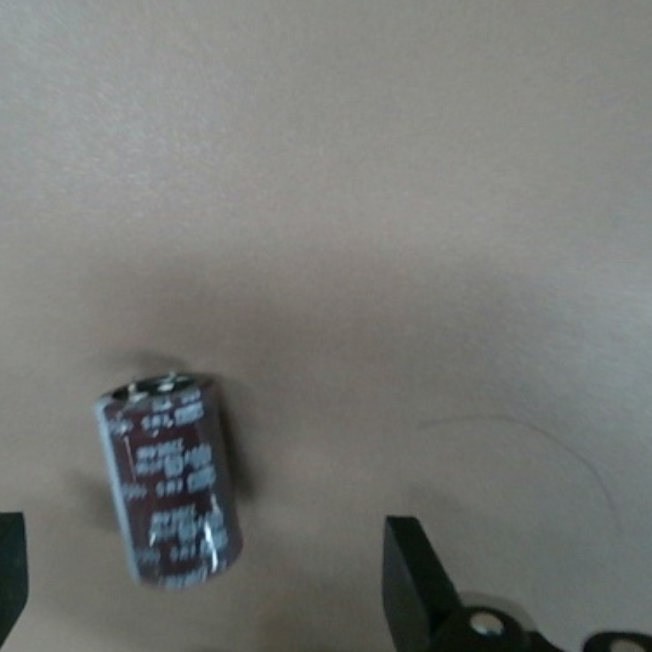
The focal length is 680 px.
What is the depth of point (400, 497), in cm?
18.7
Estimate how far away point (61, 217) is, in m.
0.179
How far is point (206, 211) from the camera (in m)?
0.178
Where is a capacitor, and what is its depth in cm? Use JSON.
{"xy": [161, 422], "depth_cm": 16.1}
